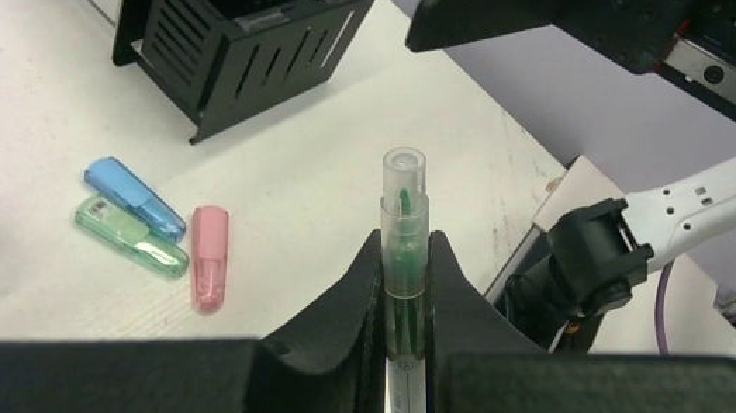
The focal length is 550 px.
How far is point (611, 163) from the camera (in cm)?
78.4
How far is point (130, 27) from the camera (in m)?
0.463
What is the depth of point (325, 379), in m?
0.066
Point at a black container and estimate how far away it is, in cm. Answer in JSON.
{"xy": [210, 27], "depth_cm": 41.2}
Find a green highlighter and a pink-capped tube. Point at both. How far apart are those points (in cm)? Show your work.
Green highlighter: at (123, 231), depth: about 39.3 cm
Pink-capped tube: at (210, 219), depth: about 43.4 cm
Offset across the image: about 4.7 cm
Depth offset = 43.4 - 39.3 = 4.1 cm
Distance = sqrt(offset across the image^2 + depth offset^2) = sqrt(4.7^2 + 4.1^2) = 6.2 cm
